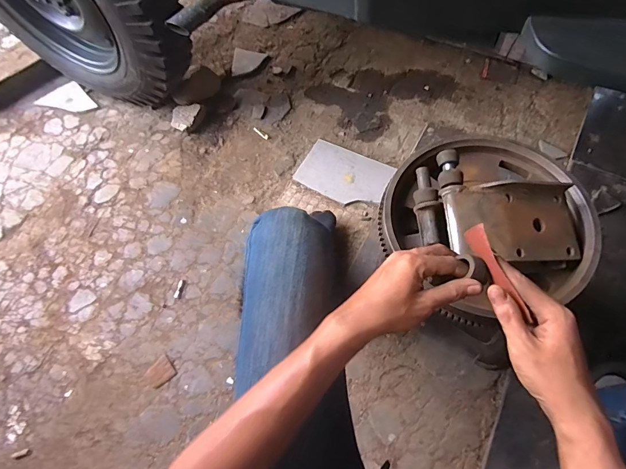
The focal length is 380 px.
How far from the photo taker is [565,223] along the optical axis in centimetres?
53.2

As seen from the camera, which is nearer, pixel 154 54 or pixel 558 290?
pixel 558 290

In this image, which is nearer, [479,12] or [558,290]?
[558,290]

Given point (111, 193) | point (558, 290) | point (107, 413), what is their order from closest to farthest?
point (558, 290)
point (107, 413)
point (111, 193)

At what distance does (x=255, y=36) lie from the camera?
4.692 ft

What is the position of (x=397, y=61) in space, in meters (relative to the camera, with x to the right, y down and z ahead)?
(0.286, -0.581, 1.271)

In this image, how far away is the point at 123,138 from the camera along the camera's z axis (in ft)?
4.03

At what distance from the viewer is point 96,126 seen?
125.1 cm

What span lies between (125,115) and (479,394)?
1271 mm

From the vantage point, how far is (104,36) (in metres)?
1.11

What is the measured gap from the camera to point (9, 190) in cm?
116.1

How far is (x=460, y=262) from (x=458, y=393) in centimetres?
52.7

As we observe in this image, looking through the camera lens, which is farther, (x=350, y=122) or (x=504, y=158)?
(x=350, y=122)

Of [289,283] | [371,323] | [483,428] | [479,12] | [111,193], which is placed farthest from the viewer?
[111,193]

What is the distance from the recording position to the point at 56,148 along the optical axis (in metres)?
1.23

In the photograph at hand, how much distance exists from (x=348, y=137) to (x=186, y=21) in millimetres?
504

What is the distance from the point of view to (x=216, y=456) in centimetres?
31.8

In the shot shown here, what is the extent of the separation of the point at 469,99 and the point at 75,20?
3.767 feet

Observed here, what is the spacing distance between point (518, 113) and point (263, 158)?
0.78 metres

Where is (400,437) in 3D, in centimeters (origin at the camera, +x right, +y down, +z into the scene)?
(17.3, 40.1, 74.5)

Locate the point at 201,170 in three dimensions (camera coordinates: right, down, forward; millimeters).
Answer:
(-314, -184, 1126)

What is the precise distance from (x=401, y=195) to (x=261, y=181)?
0.57 meters

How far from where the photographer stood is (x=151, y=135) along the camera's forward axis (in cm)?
121.5
